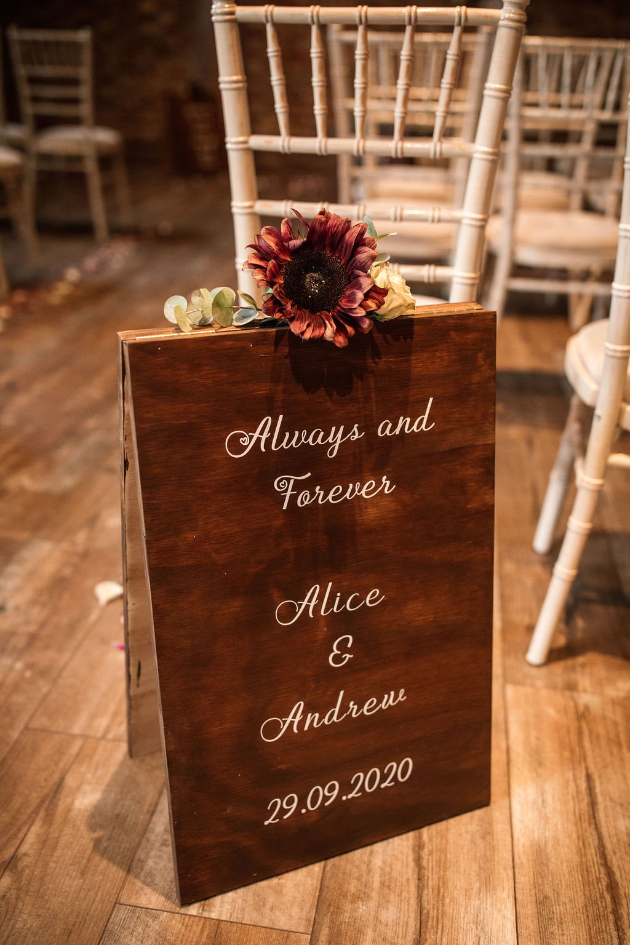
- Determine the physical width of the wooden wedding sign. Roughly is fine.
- 0.4 metres
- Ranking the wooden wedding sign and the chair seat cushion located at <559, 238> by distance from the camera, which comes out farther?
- the chair seat cushion
